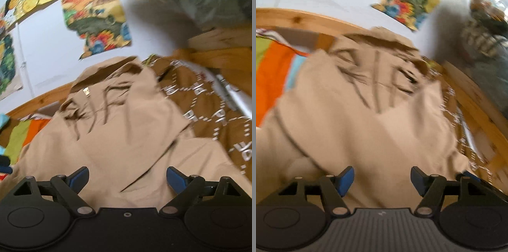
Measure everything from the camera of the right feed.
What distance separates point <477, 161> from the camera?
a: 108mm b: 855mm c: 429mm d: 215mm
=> c
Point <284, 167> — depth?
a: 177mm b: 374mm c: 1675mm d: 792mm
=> a
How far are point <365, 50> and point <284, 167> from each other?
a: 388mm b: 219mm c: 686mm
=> a
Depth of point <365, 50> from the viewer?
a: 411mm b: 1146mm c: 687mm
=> a
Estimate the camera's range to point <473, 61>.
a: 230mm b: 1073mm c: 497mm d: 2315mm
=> c
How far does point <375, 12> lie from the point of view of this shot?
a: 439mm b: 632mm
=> a
